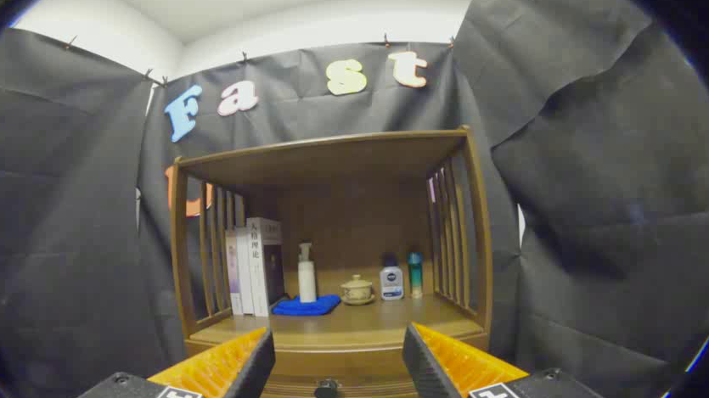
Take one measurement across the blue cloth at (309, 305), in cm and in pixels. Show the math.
True size ≈ 16.0 cm
Opposite edges: (272, 308), (337, 304)
Size in the image = sqrt((337 - 272)^2 + (308 - 304)^2) = 65 px
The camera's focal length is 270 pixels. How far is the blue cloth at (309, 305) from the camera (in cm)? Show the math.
Depth = focal length * true size / size in the image = 270 * 16.0 / 65 = 66.5 cm
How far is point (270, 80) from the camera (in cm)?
124.4
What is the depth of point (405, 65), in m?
1.19
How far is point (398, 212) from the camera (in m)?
0.76
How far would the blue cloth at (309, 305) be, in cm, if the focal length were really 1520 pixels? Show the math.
Depth = focal length * true size / size in the image = 1520 * 16.0 / 65 = 374.2 cm
